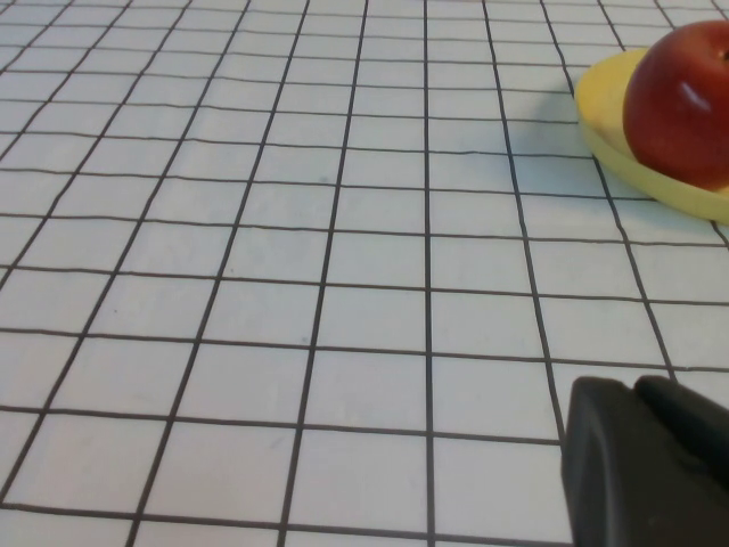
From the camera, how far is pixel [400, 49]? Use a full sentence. The distance from the camera to pixel [400, 49] comes out to 50.0 centimeters.
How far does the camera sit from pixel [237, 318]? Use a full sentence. Pixel [237, 318] appears at a camera distance of 30.3 centimeters.
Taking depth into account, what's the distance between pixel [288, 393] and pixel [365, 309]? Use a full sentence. Pixel [288, 393] and pixel [365, 309] sit about 5.6 centimeters from each other.
